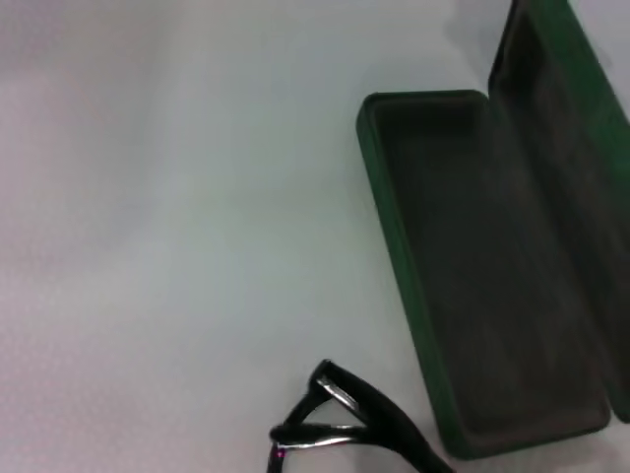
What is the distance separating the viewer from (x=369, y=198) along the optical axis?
26.8 cm

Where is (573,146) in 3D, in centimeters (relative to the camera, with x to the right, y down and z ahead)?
(9.5, -3.5, 22.7)

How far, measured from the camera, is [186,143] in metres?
0.261

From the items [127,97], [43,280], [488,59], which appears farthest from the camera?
[488,59]

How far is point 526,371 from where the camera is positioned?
0.238 m

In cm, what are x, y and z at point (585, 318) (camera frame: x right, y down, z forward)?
(10.8, 3.3, 24.6)

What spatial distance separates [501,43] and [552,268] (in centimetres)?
9.9

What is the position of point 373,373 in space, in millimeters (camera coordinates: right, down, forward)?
(20, 54, 236)

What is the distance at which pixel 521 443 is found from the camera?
22.7cm

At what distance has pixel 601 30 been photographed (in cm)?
33.9

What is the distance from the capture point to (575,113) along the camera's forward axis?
21.8 centimetres

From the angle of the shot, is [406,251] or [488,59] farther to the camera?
[488,59]

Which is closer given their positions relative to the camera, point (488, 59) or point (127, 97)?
point (127, 97)

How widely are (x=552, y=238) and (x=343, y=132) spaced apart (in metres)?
0.104

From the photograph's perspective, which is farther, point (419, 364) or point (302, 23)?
point (302, 23)

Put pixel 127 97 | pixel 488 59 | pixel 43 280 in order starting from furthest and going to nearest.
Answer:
pixel 488 59 > pixel 127 97 > pixel 43 280

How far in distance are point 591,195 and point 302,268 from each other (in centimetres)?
11.4

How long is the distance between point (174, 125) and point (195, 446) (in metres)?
0.135

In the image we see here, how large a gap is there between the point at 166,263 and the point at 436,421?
0.401 feet

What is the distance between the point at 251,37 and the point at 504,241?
0.503 ft

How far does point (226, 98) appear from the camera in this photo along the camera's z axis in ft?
0.899

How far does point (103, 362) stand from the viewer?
0.711 feet

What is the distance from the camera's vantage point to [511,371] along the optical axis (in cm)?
23.7
